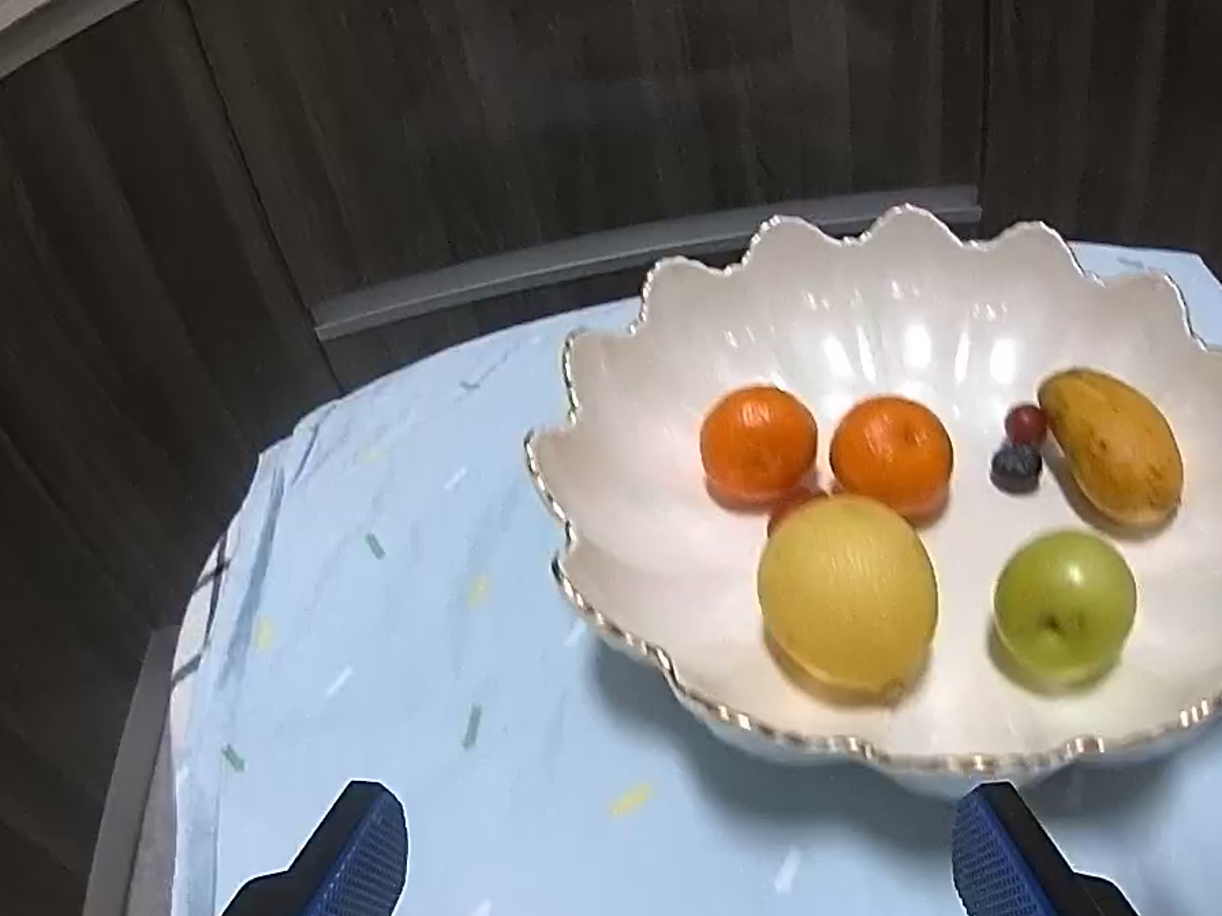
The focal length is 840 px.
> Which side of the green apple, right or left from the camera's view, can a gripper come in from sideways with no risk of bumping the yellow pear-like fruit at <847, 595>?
right
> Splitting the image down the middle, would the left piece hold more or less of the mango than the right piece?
less
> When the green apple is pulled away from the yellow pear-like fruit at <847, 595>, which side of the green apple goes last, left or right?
left
